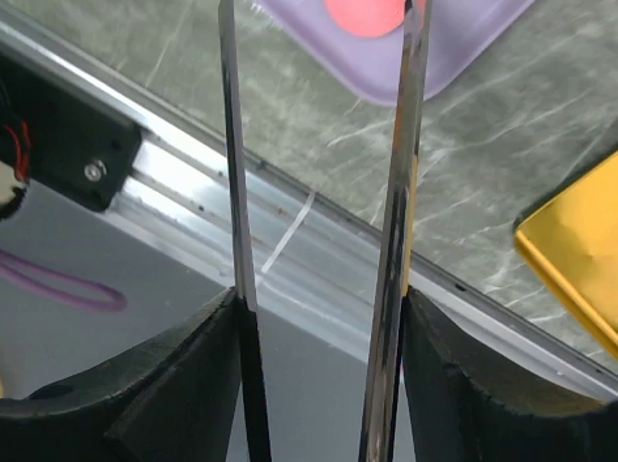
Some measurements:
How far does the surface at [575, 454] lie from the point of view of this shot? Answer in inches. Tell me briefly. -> 1.6 in.
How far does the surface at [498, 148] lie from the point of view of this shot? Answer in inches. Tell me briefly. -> 11.0 in.
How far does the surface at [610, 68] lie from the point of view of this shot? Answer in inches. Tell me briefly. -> 9.8 in.
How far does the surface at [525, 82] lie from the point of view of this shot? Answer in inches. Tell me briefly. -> 10.2 in.
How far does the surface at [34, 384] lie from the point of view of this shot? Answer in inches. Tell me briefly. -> 18.1 in.
